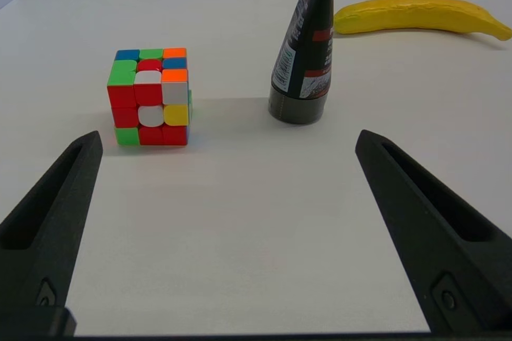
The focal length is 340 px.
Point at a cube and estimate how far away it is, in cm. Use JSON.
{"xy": [148, 82], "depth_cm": 23.1}
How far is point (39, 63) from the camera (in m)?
0.380
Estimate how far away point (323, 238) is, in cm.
20.0
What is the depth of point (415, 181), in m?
0.094
